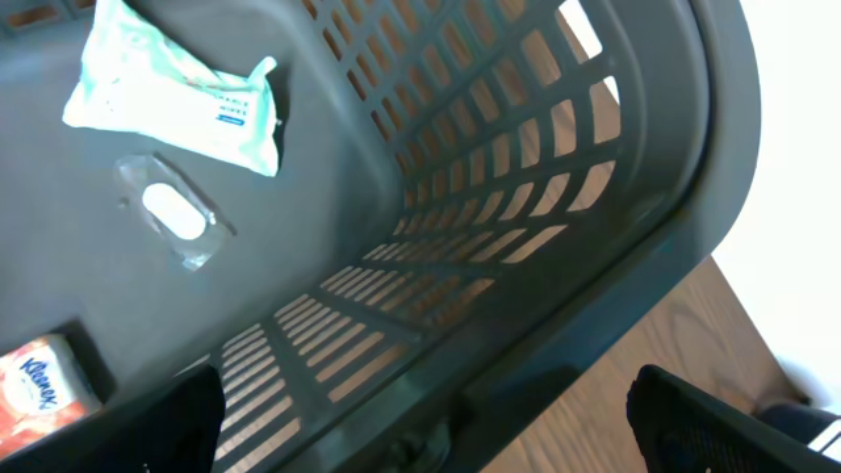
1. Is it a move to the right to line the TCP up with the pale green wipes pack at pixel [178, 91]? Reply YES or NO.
NO
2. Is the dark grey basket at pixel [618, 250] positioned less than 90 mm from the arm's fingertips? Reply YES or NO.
YES
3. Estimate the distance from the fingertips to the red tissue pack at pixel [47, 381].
283 mm
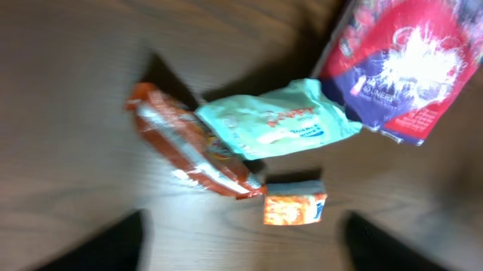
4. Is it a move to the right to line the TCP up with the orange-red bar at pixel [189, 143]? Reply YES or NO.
NO
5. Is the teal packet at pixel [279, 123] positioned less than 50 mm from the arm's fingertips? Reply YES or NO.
NO
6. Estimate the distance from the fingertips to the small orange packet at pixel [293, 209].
212 mm
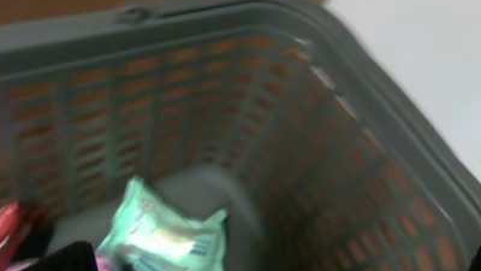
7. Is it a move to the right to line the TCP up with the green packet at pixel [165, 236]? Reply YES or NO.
NO
